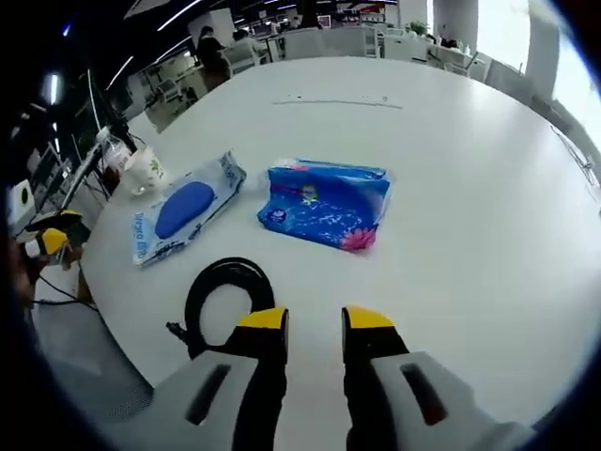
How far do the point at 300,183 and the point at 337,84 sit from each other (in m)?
0.418

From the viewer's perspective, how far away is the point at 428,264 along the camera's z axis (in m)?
0.166

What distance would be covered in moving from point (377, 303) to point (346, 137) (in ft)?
0.806

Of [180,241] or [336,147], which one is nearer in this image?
[180,241]

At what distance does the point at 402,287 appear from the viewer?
15.9 centimetres

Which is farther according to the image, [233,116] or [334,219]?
[233,116]

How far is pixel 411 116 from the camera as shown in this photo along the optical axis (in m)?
0.318

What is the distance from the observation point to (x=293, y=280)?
7.12 inches

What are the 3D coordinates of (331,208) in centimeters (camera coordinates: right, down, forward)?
(2.3, -1.3, 21.1)

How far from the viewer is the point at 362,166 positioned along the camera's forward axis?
0.245 metres

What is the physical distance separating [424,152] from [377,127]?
9.4 cm

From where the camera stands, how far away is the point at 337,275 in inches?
6.97

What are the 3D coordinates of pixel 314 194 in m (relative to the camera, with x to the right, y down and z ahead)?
(0.005, -0.028, 0.218)

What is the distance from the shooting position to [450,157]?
0.242m

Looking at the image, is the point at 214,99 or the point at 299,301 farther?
the point at 214,99

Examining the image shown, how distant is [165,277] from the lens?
0.200 meters

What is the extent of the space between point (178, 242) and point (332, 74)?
0.631 metres

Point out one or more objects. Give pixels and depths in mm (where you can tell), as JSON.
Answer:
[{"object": "tissue pack", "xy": [329, 204], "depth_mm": 213}, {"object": "flush socket strip", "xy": [338, 102], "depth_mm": 376}, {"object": "table", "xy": [461, 188], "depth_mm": 208}, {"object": "wipes pack", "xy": [183, 216], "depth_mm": 240}, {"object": "cable", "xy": [225, 291]}]
